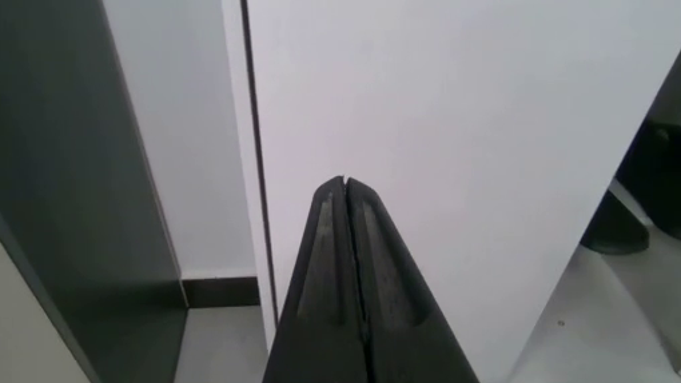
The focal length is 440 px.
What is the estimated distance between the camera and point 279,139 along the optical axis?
257mm

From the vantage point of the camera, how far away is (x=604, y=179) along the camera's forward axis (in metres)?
0.306

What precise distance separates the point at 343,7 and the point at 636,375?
53.0cm

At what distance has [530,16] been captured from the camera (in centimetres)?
23.3

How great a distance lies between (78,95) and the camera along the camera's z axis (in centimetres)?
38.0

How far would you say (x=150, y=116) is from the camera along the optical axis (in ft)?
1.688

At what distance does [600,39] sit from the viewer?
0.245m

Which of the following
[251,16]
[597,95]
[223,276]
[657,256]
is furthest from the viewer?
[223,276]

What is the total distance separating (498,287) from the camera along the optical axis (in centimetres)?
36.4

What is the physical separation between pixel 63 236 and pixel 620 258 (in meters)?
0.655

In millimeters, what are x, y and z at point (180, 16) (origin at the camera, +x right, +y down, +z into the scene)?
(-166, -180, 454)

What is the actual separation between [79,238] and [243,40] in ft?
0.859

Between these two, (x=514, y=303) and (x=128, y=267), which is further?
(x=128, y=267)

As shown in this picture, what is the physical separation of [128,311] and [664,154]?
58.2 centimetres

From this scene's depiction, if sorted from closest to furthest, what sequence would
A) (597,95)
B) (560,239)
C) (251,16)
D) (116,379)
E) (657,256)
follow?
(251,16) < (597,95) < (560,239) < (116,379) < (657,256)

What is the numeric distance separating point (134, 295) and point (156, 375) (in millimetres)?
140

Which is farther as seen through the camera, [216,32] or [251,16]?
[216,32]

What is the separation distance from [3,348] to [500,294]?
422mm

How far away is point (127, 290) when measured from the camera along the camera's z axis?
469mm

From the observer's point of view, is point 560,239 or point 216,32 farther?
point 216,32

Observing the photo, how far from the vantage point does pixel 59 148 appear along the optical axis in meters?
0.346

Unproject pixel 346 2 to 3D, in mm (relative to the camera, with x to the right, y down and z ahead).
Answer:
(2, -90, 216)

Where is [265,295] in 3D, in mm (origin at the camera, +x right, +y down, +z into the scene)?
(-61, 83, 346)
